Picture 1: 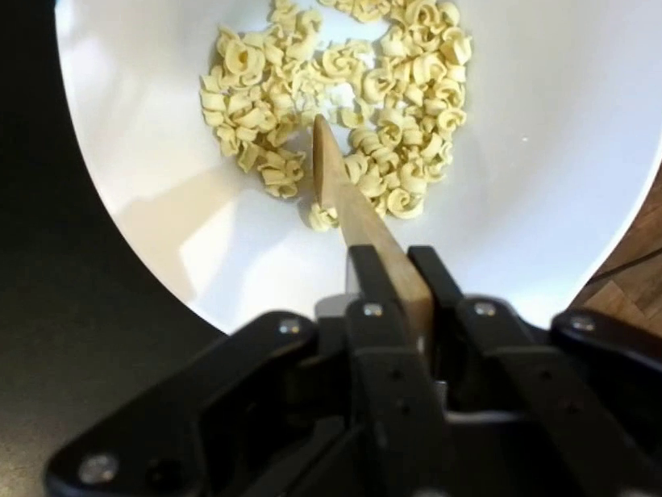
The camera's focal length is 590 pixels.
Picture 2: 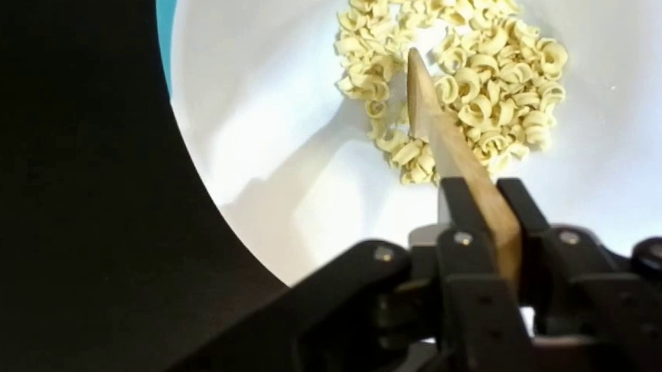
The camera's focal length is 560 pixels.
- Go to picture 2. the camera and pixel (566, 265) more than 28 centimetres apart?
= No.
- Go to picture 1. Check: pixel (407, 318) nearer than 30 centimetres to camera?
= Yes.
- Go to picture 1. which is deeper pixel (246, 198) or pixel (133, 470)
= pixel (246, 198)
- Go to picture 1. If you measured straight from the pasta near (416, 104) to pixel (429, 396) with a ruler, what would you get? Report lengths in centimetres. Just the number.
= 31.3
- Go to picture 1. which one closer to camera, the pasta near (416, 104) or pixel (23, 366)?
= pasta near (416, 104)
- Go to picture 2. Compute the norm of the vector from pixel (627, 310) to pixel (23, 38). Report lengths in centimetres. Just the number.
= 46.1
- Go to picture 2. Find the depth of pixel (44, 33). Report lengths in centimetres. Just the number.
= 43.4
